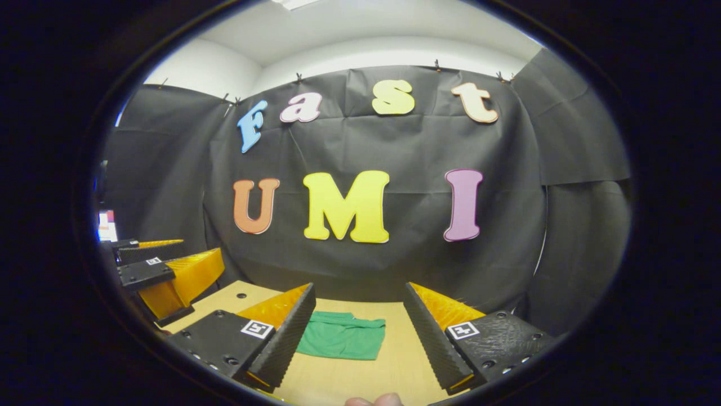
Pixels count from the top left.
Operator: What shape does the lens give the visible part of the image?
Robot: A rounded fisheye oval
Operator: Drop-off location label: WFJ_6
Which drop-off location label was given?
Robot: The drop-off location label given is WFJ_6.
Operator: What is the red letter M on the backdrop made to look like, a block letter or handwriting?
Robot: The M is yellow, not red; it's a block letter.
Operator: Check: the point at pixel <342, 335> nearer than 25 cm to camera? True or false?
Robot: false
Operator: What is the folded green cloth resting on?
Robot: The green cloth is resting on a light wooden table.
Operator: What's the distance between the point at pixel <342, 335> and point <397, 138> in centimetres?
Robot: roughly 88.7 cm
